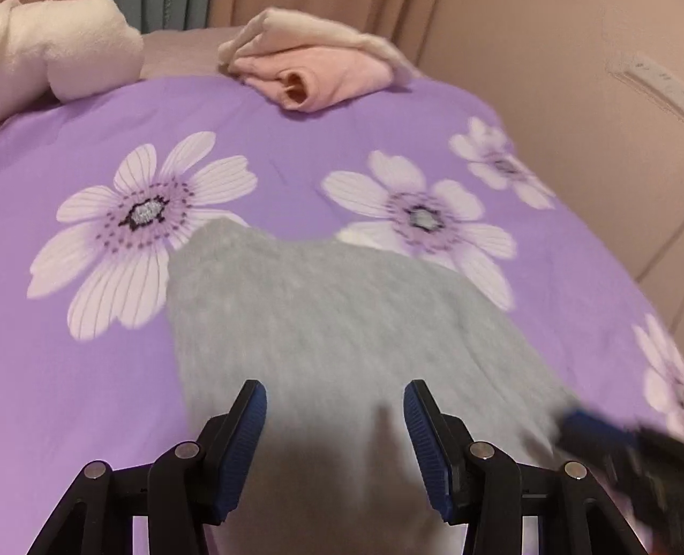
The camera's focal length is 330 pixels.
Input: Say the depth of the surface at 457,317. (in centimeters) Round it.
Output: 21 centimeters
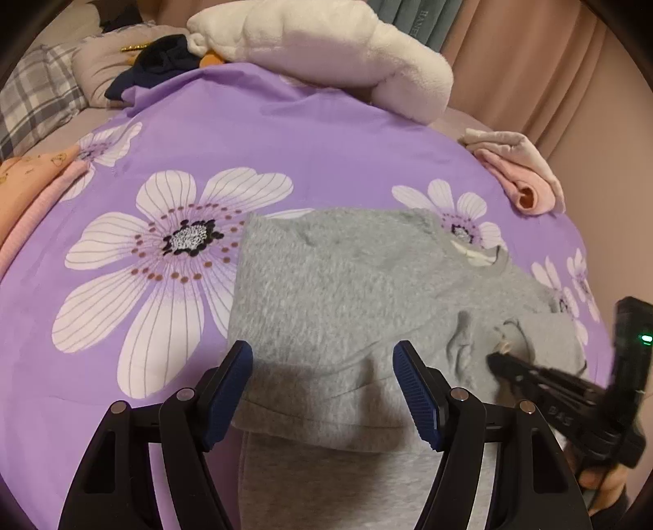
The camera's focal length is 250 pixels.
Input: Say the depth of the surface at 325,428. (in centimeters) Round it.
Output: 12 centimeters
